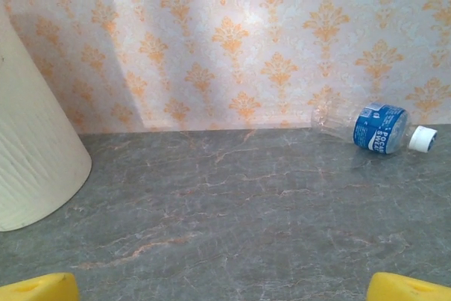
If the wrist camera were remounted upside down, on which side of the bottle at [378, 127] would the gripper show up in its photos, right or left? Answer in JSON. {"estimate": "right"}
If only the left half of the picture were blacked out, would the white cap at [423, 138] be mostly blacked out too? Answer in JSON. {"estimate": "no"}
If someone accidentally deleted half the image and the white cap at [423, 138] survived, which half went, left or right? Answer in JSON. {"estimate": "left"}
